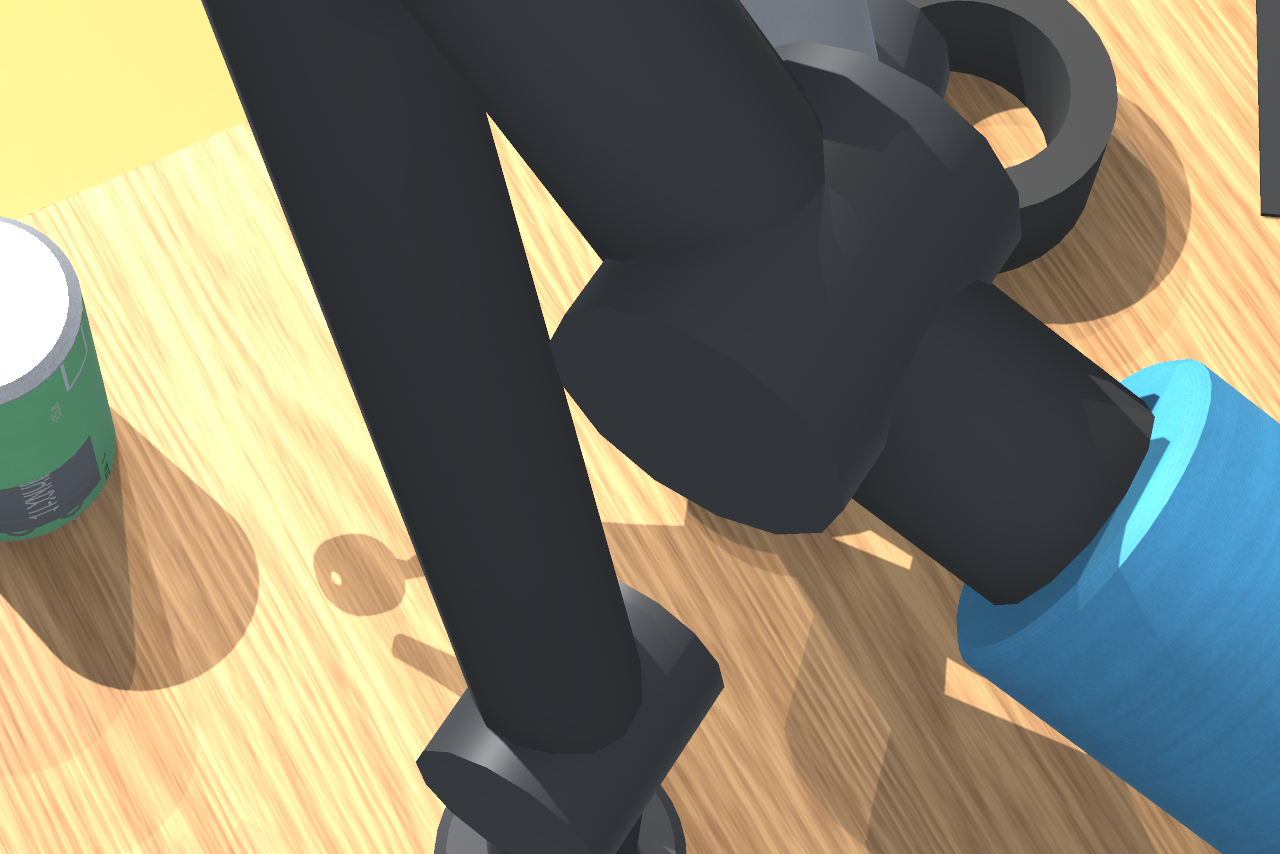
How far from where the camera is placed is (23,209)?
180.2 centimetres

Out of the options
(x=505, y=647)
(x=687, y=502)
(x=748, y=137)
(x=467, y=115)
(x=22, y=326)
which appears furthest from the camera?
(x=687, y=502)

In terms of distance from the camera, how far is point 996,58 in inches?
45.05

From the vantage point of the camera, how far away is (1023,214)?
3.549 ft

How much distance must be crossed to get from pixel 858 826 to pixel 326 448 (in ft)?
0.775

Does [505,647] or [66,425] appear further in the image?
[66,425]

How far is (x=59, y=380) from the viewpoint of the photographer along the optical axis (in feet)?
3.180

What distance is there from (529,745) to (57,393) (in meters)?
0.240

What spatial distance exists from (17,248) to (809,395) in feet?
1.694

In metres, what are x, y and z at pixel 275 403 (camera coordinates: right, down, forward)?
(-0.133, -0.009, 1.079)

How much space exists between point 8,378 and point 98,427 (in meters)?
0.074

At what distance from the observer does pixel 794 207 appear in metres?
0.531

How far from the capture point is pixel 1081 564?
546 millimetres

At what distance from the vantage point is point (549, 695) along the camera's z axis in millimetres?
802

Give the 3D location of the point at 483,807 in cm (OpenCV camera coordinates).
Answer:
(-4.6, 11.1, 85.7)

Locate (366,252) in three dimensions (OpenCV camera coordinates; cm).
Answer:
(-5.9, -3.8, 63.4)

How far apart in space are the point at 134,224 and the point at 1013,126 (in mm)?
341

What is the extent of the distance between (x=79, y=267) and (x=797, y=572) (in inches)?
11.47

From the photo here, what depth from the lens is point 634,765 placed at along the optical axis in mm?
842

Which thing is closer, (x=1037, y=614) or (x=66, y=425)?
(x=1037, y=614)

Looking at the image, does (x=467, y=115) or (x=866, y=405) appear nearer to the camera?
(x=866, y=405)

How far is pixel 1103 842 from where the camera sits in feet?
3.342

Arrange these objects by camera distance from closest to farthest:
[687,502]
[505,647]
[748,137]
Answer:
[748,137]
[505,647]
[687,502]
